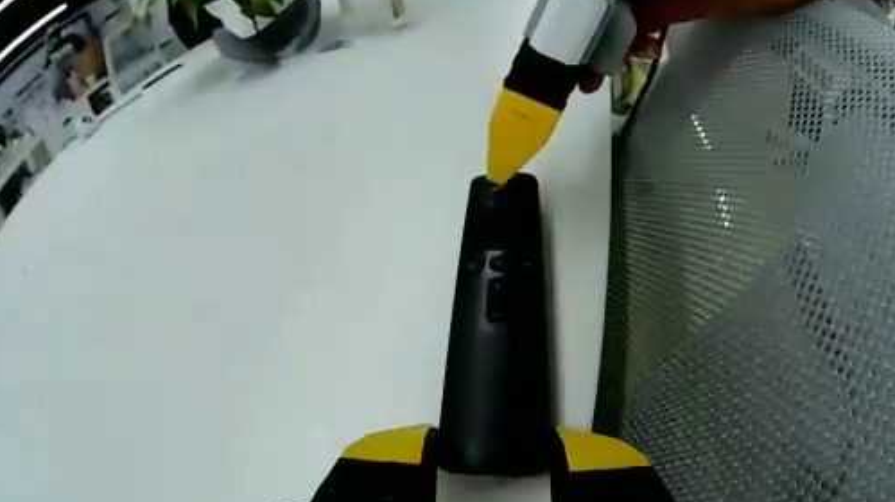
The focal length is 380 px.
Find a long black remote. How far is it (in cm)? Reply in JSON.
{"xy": [497, 415], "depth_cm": 11.7}
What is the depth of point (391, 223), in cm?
20.8
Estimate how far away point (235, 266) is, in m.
0.18
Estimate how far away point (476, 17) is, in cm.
53.6
